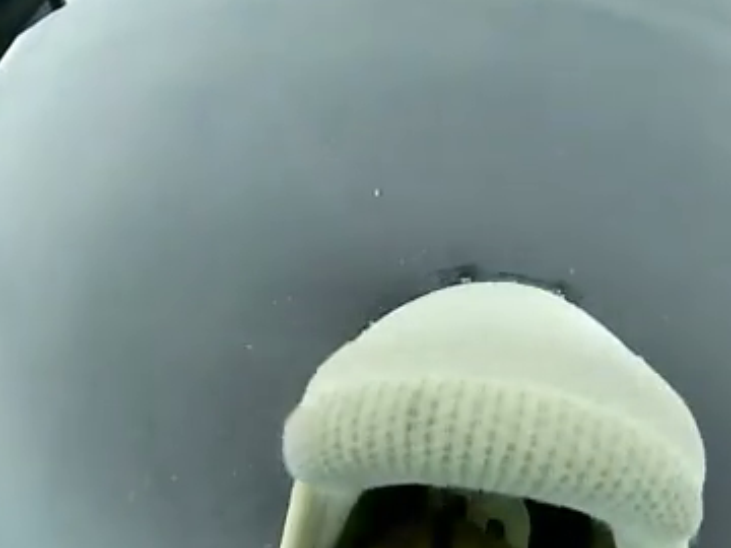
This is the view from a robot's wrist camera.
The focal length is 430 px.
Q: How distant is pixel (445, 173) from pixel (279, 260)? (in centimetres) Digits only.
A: 7.5
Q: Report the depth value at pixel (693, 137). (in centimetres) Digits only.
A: 15.0
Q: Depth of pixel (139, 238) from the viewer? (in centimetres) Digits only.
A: 20.1
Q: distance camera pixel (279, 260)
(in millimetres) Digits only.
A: 174
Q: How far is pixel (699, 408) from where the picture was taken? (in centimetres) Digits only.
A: 11.6
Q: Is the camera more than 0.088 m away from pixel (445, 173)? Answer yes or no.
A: Yes.
